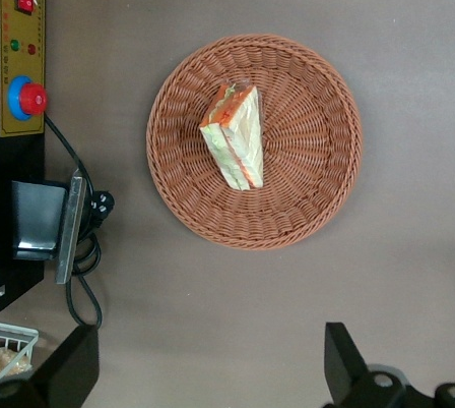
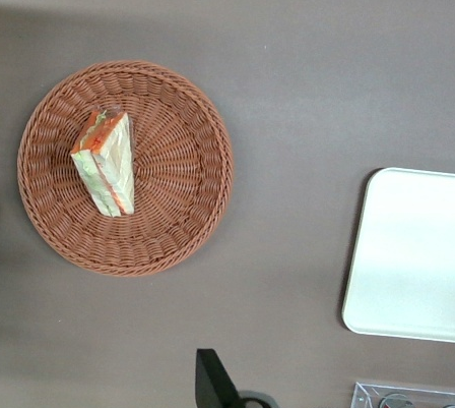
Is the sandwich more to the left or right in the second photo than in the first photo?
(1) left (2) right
1

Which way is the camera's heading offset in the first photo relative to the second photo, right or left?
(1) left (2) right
1

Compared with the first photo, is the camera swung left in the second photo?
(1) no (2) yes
1

